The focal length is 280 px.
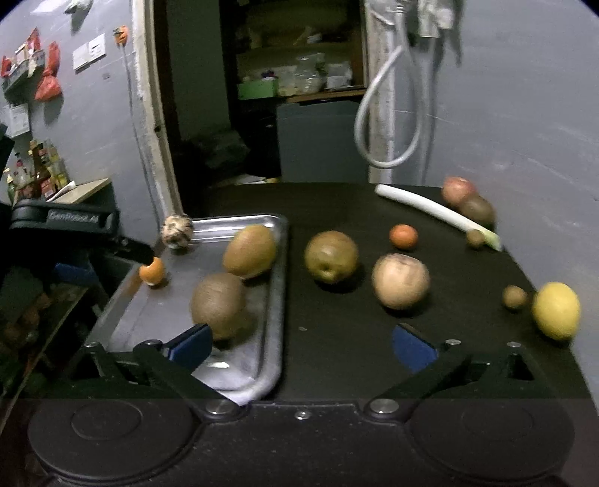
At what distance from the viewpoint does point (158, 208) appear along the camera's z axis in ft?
3.072

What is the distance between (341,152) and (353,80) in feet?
3.008

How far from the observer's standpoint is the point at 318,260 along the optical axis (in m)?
0.284

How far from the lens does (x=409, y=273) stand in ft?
0.797

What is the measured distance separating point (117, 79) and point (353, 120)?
0.943m

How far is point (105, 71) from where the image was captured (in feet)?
2.071

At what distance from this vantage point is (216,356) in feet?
0.766

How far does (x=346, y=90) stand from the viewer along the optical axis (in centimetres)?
105.0

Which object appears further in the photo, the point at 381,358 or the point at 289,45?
the point at 289,45

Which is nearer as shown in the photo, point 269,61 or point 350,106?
point 350,106

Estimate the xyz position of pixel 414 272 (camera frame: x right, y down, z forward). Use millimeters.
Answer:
(101, 13, 244)

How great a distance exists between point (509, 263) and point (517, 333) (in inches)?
5.44

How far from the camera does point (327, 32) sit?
150.8 cm

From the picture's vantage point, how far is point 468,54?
1.190 feet

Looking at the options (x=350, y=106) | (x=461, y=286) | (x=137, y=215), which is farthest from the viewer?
(x=350, y=106)

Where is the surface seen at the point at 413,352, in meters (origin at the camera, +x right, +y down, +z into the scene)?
(0.044, 0.039, 0.104)

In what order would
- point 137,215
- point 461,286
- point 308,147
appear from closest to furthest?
point 461,286
point 137,215
point 308,147

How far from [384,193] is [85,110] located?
3.547 feet

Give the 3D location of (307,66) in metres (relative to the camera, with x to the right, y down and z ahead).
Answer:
(0.023, -1.358, 1.668)

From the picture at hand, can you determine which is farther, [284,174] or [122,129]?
[284,174]

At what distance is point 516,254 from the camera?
321 mm

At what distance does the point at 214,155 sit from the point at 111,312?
1.542 metres

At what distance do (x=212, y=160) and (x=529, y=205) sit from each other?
5.488 feet
